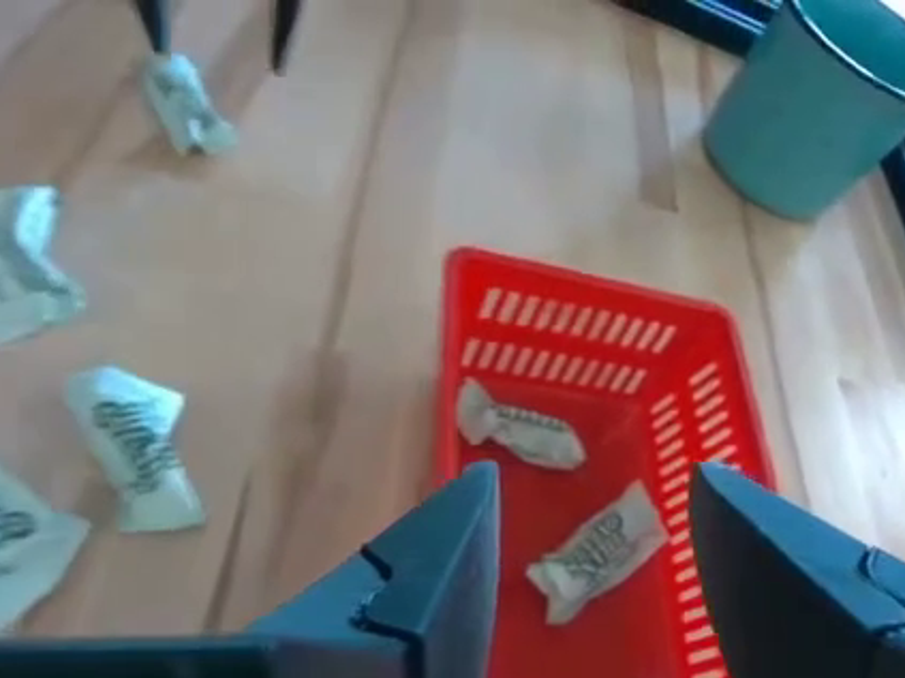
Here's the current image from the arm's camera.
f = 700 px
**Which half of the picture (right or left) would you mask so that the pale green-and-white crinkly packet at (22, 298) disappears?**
left

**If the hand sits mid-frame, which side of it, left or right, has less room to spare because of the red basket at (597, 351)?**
right

